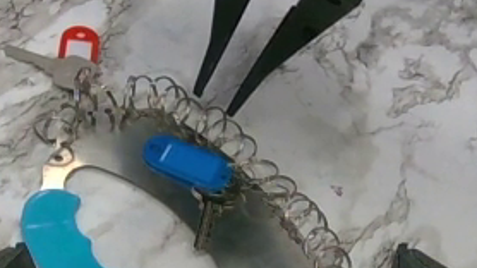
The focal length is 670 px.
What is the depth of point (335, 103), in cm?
42.9
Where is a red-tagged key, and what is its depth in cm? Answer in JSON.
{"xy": [81, 40], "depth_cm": 39.5}
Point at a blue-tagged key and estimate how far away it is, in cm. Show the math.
Location: (194, 165)
Opposite edges: (146, 144), (228, 182)
Span in the image = sqrt((228 - 146)^2 + (182 - 144)^2) = 90 px
Real span: about 4.9 cm
Distance from the camera = focal length * real span / span in the image = 670 * 4.9 / 90 = 36.5 cm
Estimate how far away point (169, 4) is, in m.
0.439
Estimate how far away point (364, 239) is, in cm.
37.3
